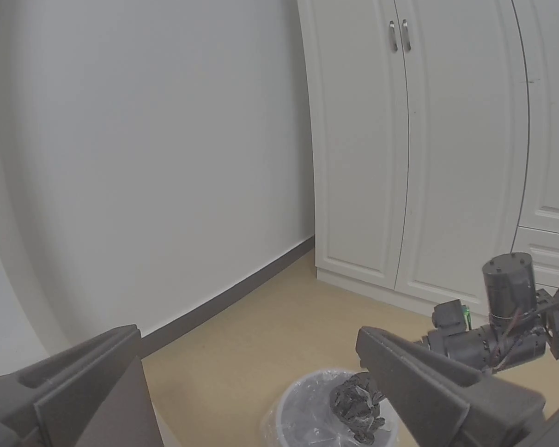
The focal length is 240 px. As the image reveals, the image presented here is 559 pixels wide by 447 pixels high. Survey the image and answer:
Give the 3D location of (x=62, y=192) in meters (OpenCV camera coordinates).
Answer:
(-0.569, -0.077, 0.473)

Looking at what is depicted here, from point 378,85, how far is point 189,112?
2.218 ft

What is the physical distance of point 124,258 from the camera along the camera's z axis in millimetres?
646

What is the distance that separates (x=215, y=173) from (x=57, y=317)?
724 millimetres

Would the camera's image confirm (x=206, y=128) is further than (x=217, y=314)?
No

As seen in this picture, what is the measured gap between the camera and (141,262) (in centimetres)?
69.5

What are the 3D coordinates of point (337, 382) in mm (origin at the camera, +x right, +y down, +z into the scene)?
(133, 342, 463)

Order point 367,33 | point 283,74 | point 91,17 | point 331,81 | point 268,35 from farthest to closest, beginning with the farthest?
point 283,74
point 268,35
point 331,81
point 367,33
point 91,17

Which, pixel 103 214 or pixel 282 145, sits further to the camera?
pixel 282 145

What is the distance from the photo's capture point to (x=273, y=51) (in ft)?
3.246

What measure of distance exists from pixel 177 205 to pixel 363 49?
0.876 metres

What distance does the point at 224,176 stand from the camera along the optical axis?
905mm

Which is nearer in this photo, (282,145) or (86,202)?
(86,202)

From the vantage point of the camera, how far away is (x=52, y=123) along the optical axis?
416 millimetres

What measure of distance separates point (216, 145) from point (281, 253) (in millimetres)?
688

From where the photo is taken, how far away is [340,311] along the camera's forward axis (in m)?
1.007

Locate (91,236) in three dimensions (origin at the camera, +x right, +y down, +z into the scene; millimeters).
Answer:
(-531, 42, 555)

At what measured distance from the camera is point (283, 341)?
86.1 cm

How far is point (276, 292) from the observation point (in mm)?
1162

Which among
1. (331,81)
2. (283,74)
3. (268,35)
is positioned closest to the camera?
(331,81)

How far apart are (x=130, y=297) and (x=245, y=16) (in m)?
1.212

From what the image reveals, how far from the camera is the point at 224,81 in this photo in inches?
32.13

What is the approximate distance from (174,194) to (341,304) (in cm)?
83.8
